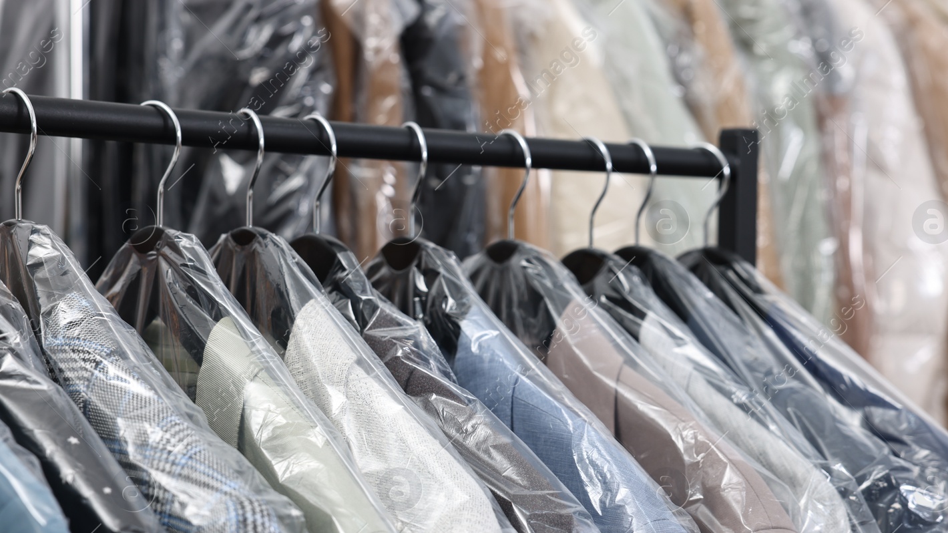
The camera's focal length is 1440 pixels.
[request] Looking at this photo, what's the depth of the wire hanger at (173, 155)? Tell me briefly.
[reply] In this image, the depth of the wire hanger at (173, 155) is roughly 41.6 in.
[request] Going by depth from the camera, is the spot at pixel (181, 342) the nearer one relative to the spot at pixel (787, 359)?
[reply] Yes
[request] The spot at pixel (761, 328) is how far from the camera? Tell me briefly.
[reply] Seen from the camera, the spot at pixel (761, 328) lies at a depth of 46.8 in.
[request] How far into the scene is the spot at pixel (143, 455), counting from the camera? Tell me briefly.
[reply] From the lens, the spot at pixel (143, 455) is about 32.8 in away.
